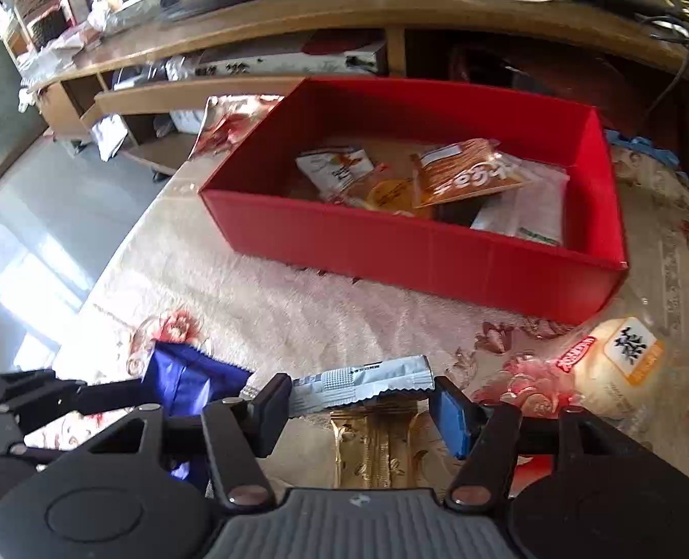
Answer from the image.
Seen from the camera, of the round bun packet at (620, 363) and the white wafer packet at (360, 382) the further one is the round bun packet.
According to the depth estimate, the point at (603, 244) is 8.0 inches from the camera.
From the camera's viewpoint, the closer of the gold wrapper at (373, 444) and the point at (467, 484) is the point at (467, 484).
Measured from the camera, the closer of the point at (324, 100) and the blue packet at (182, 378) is the blue packet at (182, 378).
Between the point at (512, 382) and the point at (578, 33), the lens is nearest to the point at (512, 382).
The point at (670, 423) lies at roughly 6.4 inches from the camera.
